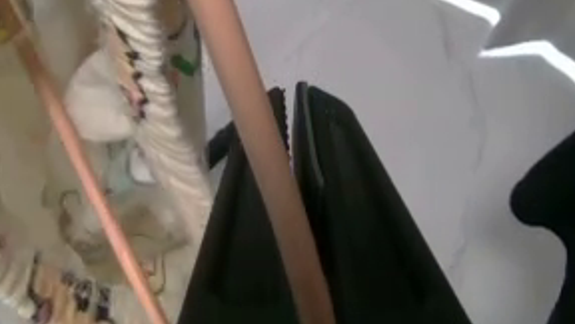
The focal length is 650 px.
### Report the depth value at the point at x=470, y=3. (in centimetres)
153.4 centimetres.

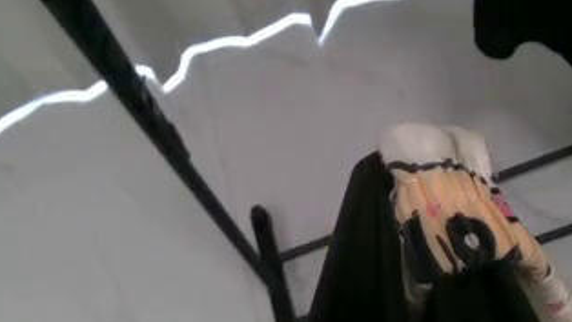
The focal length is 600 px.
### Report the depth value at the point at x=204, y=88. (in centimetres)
155.9 centimetres.

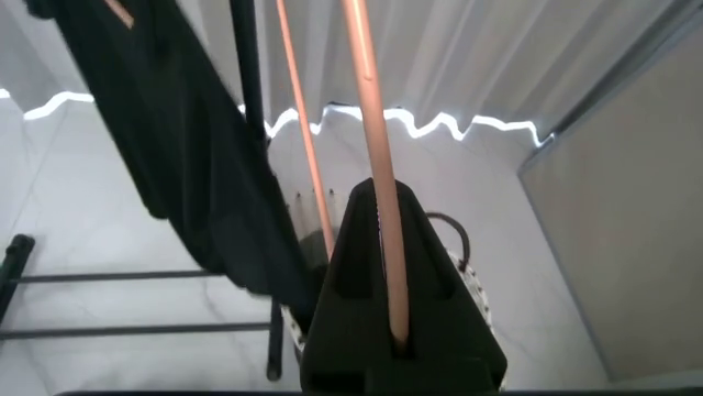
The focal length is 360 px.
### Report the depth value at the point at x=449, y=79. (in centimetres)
137.0 centimetres.

